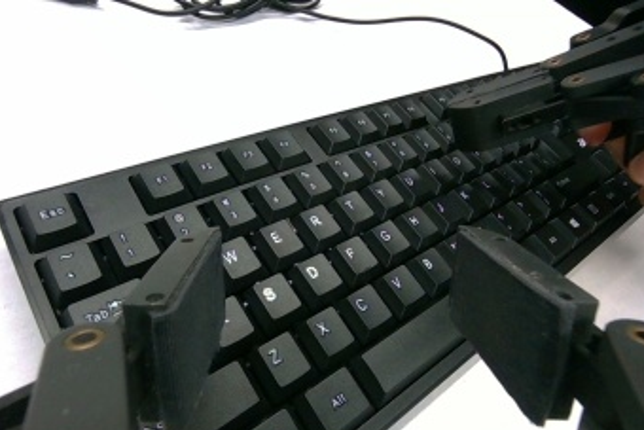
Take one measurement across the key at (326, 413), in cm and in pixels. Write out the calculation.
Physical size ≈ 2.0 cm
Edge pixels: (307, 427), (360, 390)
Apparent size = √((360 − 307)² + (427 − 390)²) = 65 px
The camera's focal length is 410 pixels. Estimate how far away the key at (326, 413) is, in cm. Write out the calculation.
Distance from the camera = focal length × physical size ÷ apparent size = 410 × 2.0 ÷ 65 = 12.6 cm
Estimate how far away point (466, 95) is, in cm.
18.8
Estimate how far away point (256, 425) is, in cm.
11.9
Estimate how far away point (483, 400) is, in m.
0.162
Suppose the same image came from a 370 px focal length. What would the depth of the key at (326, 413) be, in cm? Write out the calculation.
Distance from the camera = focal length × physical size ÷ apparent size = 370 × 2.0 ÷ 65 = 11.4 cm
